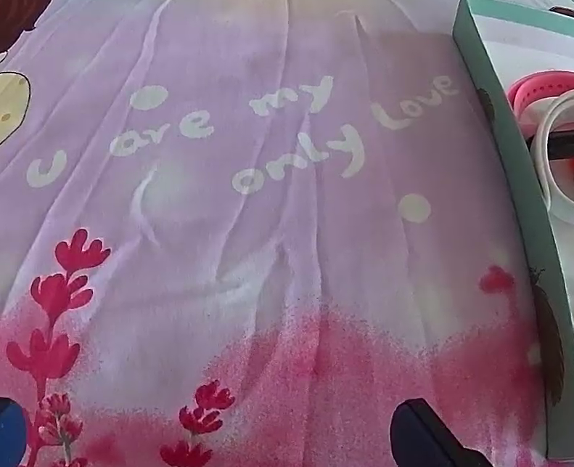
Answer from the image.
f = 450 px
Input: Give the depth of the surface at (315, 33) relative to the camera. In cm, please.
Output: Around 23.2 cm.
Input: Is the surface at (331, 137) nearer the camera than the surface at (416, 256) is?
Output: nope
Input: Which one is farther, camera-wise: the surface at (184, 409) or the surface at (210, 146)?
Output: The surface at (210, 146) is farther.
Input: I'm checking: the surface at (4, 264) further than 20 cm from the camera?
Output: nope
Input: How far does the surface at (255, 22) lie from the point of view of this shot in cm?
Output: Roughly 23.4 cm from the viewpoint.
